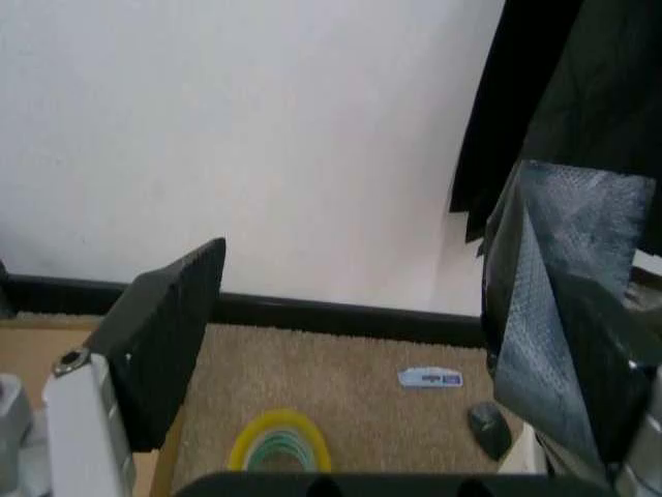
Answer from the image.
Along the camera's viewing axis, pixel 450,170 is 16.9 in out.
Along the camera's viewing axis, pixel 362,445 is 18.5 in out.
Along the camera's viewing axis, pixel 77,273 is 19.8 in out.
Along the camera's viewing axis, pixel 328,384 is 20.4 in out.
Along the camera's viewing axis, pixel 290,74 is 14.5 in out.
Along the camera's viewing axis, pixel 452,287 is 21.1 in out.
The range from the camera to pixel 65,63 is 14.0 in.
